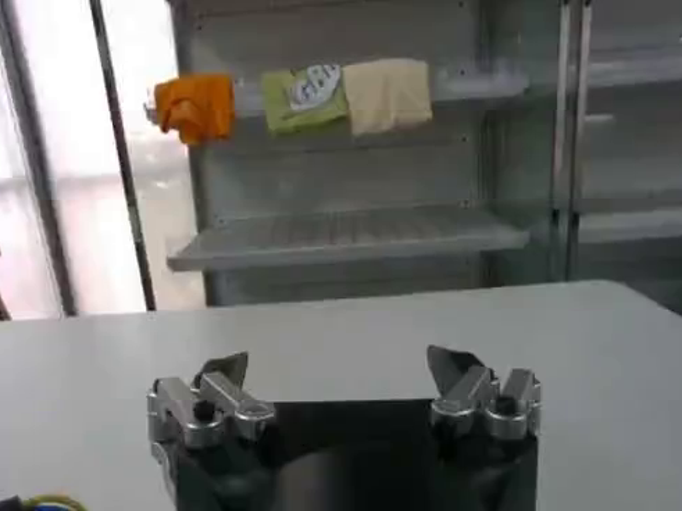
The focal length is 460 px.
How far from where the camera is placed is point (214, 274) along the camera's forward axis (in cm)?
153.6

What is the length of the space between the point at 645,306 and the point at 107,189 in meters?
1.77

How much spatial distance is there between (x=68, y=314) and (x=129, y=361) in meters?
1.67

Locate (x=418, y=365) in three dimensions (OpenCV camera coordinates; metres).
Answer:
(0.073, 0.104, 0.432)

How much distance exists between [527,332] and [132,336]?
448 millimetres

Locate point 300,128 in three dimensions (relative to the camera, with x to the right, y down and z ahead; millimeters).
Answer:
(-94, -294, 1071)

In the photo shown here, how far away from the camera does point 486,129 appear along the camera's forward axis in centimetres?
141.4

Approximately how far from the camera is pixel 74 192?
175.3 centimetres

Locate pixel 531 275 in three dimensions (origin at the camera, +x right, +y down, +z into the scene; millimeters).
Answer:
(479, 51, 1169)

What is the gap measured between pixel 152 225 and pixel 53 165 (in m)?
0.44

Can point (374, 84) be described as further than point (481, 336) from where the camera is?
Yes

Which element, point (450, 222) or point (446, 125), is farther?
point (446, 125)

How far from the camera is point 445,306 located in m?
0.57

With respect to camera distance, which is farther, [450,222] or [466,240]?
[450,222]

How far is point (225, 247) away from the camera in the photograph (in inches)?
47.73

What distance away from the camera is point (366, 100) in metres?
1.06

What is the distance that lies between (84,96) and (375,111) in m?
1.22

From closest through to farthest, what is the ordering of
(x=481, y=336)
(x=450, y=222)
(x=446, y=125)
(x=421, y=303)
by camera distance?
1. (x=481, y=336)
2. (x=421, y=303)
3. (x=450, y=222)
4. (x=446, y=125)

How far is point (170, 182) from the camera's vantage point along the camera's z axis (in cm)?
170.8

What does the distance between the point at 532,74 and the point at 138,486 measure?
1.12 meters

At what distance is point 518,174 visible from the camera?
1219 mm

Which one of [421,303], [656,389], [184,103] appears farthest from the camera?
[184,103]

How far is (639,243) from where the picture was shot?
139.7 centimetres
